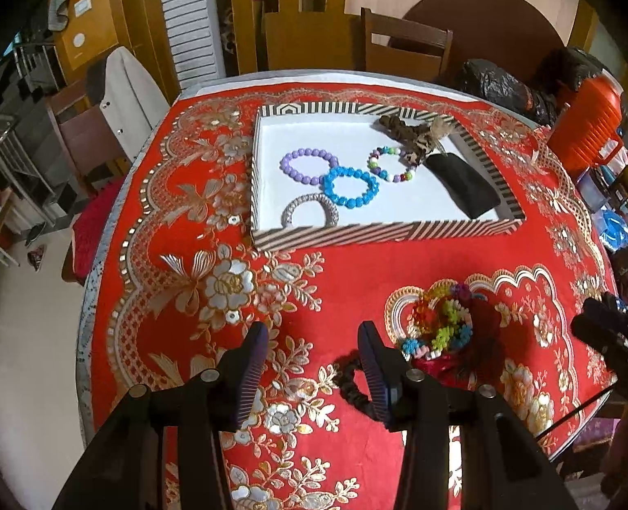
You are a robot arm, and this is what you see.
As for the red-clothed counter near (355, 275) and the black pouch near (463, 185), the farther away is the black pouch.
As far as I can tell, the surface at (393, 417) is 0.063 m from the camera.
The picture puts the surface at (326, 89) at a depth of 0.427 m.
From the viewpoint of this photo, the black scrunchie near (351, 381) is 0.176 m away.
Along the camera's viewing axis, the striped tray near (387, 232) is 0.229 m out.
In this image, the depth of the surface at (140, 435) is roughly 0.044 m.
